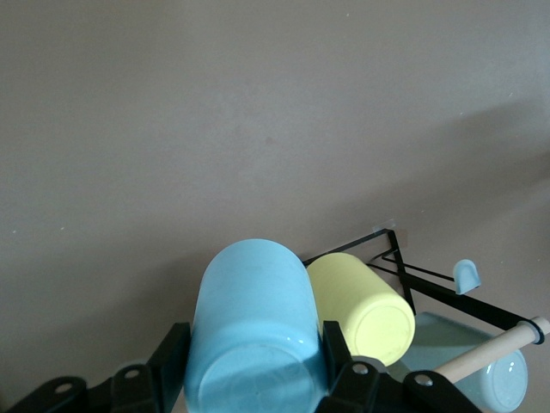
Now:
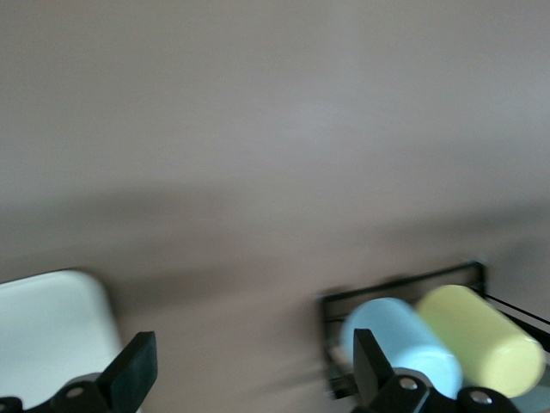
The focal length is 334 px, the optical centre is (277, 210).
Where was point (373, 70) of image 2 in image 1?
[220, 45]
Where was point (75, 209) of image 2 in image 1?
out of view
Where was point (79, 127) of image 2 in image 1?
out of view
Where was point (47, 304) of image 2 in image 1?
out of view
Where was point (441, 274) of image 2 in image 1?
[346, 248]
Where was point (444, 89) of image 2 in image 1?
[305, 53]
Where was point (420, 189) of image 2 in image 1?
[302, 161]
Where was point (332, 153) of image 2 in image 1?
[192, 137]
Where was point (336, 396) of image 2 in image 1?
hidden
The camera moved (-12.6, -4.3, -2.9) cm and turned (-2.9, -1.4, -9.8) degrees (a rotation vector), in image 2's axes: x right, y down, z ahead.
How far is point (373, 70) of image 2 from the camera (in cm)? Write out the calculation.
Match in image 1: (220, 45)
Lens distortion: small
Without the rotation = (220, 45) rotated by (2.9, 1.4, 9.8) degrees = (258, 17)
Shift in x = 258 - 373 = -115 px
Pixels from centre = 258 - 277 = -19 px
Depth = (focal length × move right - pixels from centre × move ahead) / shift = (334 × (-12.6) - (-19) × (-2.9)) / (-115) = (-4208.4 - 55.1) / (-115) = -4263.5 / (-115) = 37.1 cm
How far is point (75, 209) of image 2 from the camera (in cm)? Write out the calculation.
Match in image 1: out of view, so can't triangulate
Depth ≈ 32.3 cm
